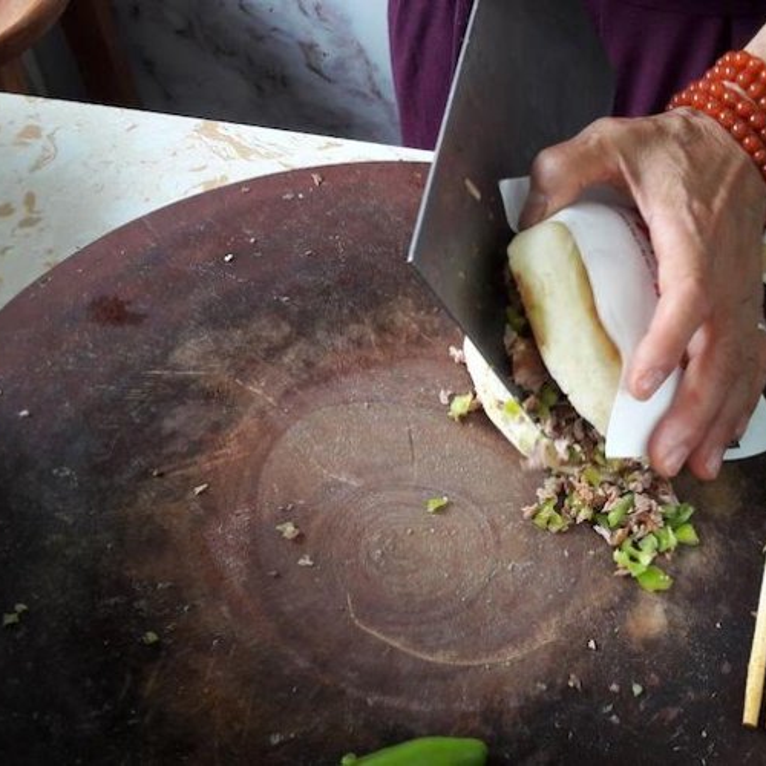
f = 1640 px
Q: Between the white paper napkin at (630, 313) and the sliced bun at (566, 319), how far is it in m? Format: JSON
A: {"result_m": 0.029}
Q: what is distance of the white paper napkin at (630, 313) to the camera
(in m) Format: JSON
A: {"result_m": 0.723}
